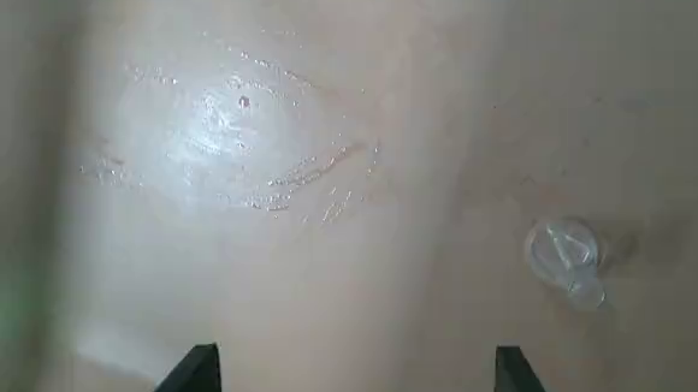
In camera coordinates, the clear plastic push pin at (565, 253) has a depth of 0.605 m.
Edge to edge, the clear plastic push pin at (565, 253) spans 0.116 m.
